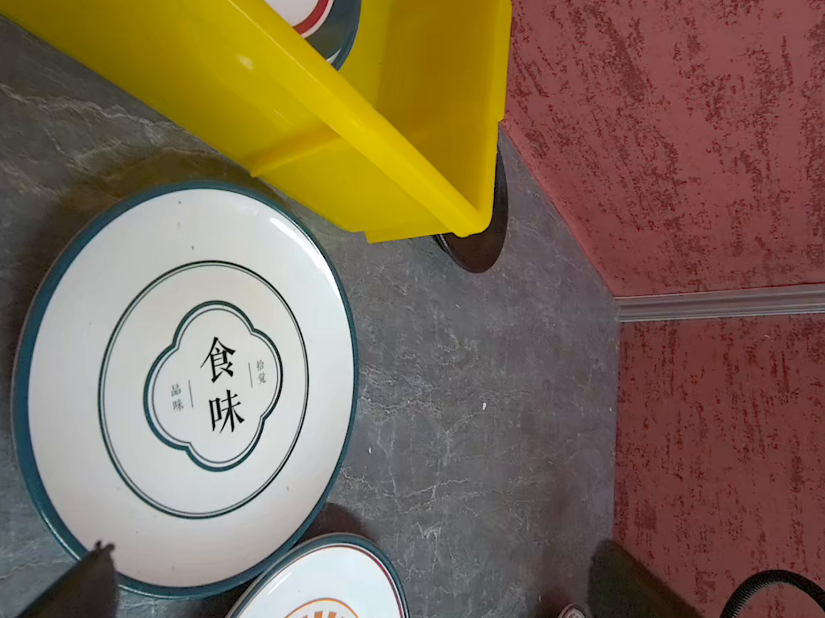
Input: Suppose a robot drags the white plate @ <185, 379> a little to the right. Relative to the image, is that toward the centre or away from the centre? Format: JSON
Output: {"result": "toward the centre"}
Input: Is the white plate @ <185, 379> closer to the image's right edge than to its left edge? Format: JSON
Output: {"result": "no"}
